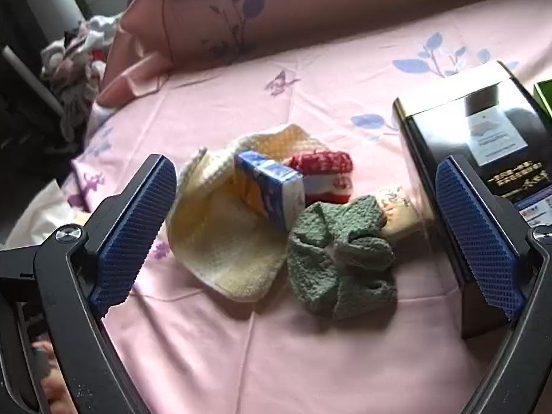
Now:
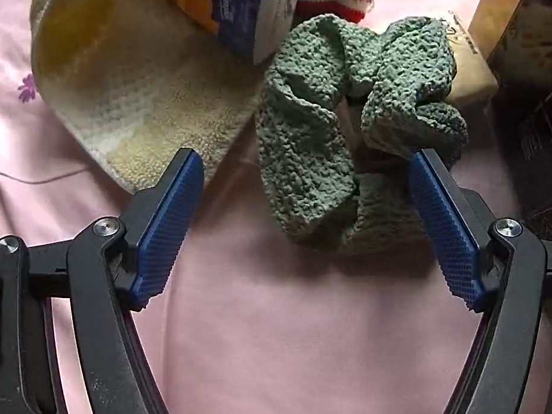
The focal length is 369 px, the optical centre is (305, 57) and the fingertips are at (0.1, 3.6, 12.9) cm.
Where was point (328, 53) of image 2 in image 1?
[319, 221]
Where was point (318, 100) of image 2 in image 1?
[314, 243]
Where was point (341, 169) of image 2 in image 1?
[329, 275]
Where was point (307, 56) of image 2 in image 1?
[307, 224]
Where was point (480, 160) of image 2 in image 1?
[419, 263]
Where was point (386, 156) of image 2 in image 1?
[350, 266]
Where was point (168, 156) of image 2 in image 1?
[247, 278]
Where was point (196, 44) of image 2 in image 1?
[259, 223]
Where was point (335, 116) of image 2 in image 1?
[324, 250]
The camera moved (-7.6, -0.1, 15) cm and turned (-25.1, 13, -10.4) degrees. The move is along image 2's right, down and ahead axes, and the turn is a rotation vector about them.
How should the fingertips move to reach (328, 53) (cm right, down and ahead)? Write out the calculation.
Match in image 1: (319, 221)
Lens distortion: noticeable, but triangulation still works here
With the camera's turn undone = (319, 221) rotated by (25.1, -13, 10.4) degrees = (222, 44)
Disparity in x = 222 - 328 = -106 px
Pixels from centre = 222 - 305 = -83 px
Depth = (focal length * move right - pixels from centre * move ahead) / disparity = (369 * (-7.6) - (-83) * 15) / (-106) = (-2804.4 - (-1245)) / (-106) = -1559.4 / (-106) = 14.7 cm
Right of the camera = (x - centre x) * depth / focal length = (328 - 305) * 14.7 / 369 = 0.9 cm
Down from the camera = (y - centre y) * depth / focal length = (53 - 57) * 14.7 / 369 = -0.2 cm
From the fingertips = (right, down, depth) - fingertips = (0.9, -0.2, 14.7) - (0.1, 3.6, 12.9) = (0.8, -3.8, 1.8) cm
Between the fingers? no
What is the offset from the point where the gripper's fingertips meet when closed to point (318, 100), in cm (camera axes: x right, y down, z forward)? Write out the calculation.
Match in image 1: (314, 243)
Lens distortion: noticeable, but triangulation still works here
With the camera's turn undone = (314, 243) rotated by (25.1, -13, 10.4) degrees = (215, 62)
Disparity in x = 215 - 318 = -103 px
Pixels from centre = 215 - 305 = -90 px
Depth = (focal length * move right - pixels from centre * move ahead) / disparity = (369 * (-7.6) - (-90) * 15) / (-103) = (-2804.4 - (-1350)) / (-103) = -1454.4 / (-103) = 14.1 cm
Right of the camera = (x - centre x) * depth / focal length = (318 - 305) * 14.1 / 369 = 0.5 cm
Down from the camera = (y - centre y) * depth / focal length = (100 - 57) * 14.1 / 369 = 1.6 cm
From the fingertips = (right, down, depth) - fingertips = (0.5, 1.6, 14.1) - (0.1, 3.6, 12.9) = (0.4, -2.0, 1.2) cm
Between the fingers? no
